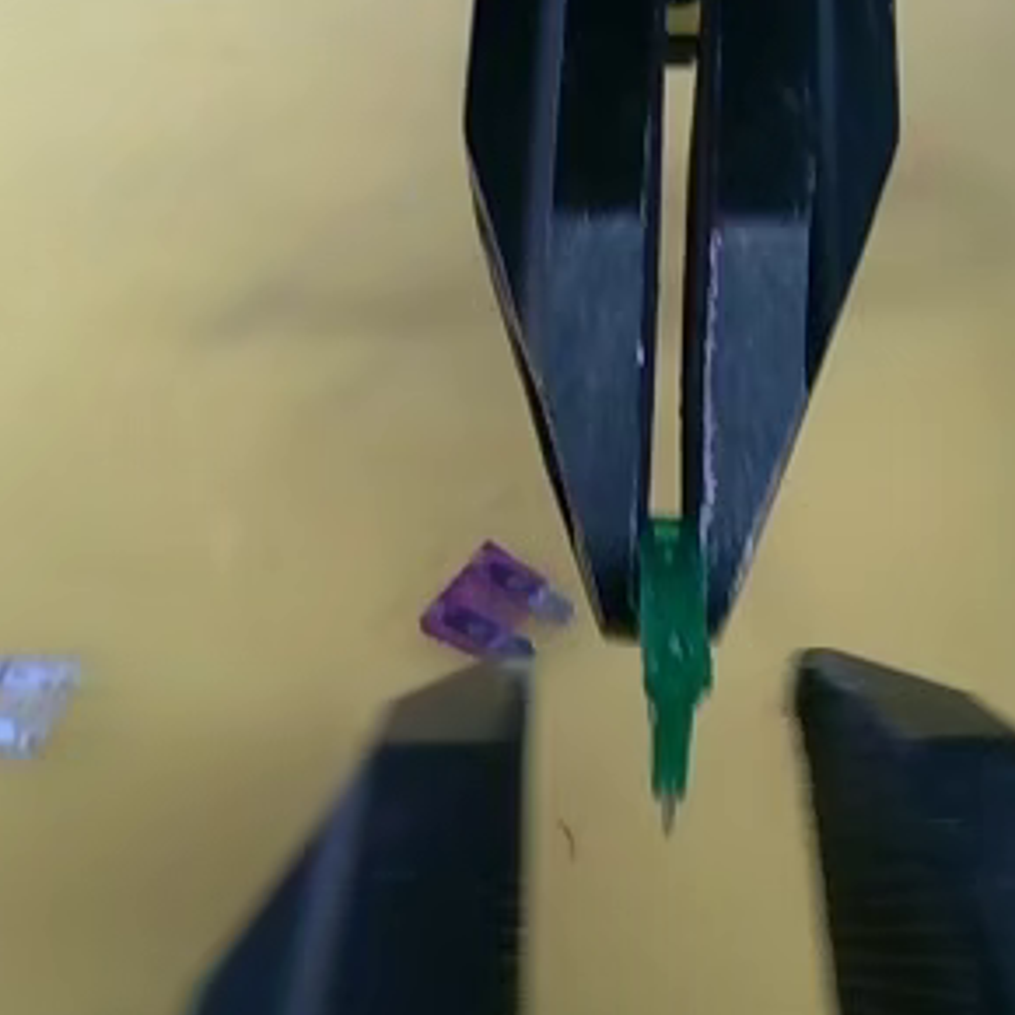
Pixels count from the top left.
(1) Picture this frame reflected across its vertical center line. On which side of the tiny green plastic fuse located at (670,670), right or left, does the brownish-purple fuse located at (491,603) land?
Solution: right
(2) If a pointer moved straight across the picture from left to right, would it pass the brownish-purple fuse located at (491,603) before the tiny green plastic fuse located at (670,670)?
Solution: yes
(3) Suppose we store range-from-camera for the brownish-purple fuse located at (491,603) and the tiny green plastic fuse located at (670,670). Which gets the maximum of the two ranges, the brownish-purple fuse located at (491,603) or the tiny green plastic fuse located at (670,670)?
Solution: the brownish-purple fuse
